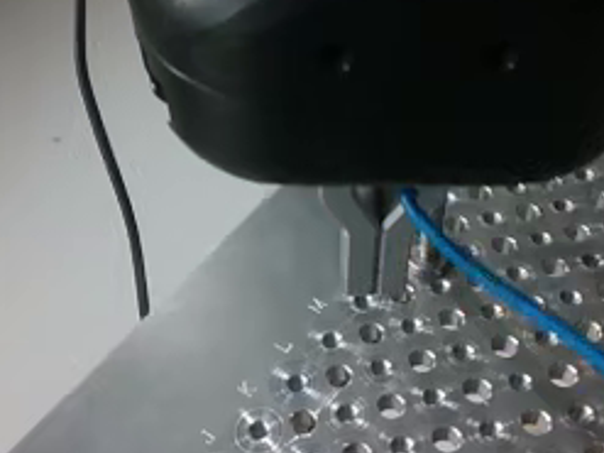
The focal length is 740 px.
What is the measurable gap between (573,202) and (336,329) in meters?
0.109

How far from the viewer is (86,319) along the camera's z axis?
112.8cm

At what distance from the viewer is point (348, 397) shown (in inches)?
9.40

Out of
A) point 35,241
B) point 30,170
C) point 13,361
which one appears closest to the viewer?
point 13,361

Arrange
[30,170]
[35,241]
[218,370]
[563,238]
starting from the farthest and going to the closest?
1. [30,170]
2. [35,241]
3. [563,238]
4. [218,370]

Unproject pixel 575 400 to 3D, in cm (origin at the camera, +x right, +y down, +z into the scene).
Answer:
(8.6, 5.5, 23.1)

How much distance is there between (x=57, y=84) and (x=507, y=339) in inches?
56.55

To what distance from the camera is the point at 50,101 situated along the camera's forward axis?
1.492 m

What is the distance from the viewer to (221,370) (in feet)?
0.818

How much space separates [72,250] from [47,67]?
534 mm

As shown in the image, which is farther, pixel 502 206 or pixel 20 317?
pixel 20 317

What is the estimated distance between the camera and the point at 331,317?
10.26 inches

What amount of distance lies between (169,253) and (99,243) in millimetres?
120

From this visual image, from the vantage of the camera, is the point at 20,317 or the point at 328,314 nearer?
the point at 328,314

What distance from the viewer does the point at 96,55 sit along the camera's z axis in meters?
1.600

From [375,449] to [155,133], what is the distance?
4.099 ft

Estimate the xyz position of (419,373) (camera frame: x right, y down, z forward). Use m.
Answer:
(0.039, 0.048, 0.243)

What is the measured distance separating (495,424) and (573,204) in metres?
0.102

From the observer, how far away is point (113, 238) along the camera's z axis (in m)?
1.233

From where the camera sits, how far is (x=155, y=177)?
1.332 meters

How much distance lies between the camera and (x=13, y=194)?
4.324 ft

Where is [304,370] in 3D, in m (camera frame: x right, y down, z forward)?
(0.001, 0.048, 0.247)
